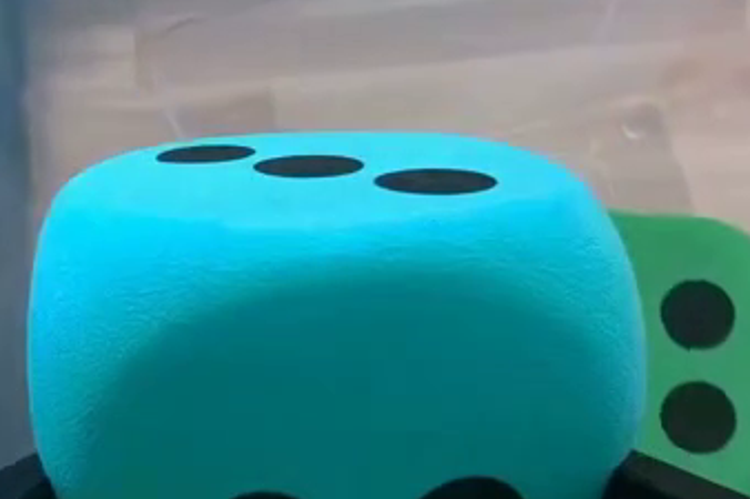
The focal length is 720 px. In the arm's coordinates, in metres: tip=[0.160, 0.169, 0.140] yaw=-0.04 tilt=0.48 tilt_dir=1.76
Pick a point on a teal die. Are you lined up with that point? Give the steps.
Teal die: at (331, 422)
Spot straight below the gripper: (337, 463)
Offset right in the image ≈ 0.001 m
Offset up in the image ≈ 0.006 m
Image right, in the arm's axes = (cos(yaw), sin(yaw)) = (cos(-0.04), sin(-0.04)) = (0.999, -0.040)
Image up, in the arm's axes = (-sin(yaw), cos(yaw)) = (0.040, 0.999)
Move = offset right × image right + offset up × image up = 0.001 × (0.999, -0.040) + 0.006 × (0.040, 0.999) = (0.001, 0.006) m
Target = tip + move = (0.160, 0.169) + (0.001, 0.006) = (0.161, 0.175) m
Length of the move = √(0.001² + 0.006²) = 0.006 m
Lined up (within 0.02 m)? 0.006 < 0.02, so yes
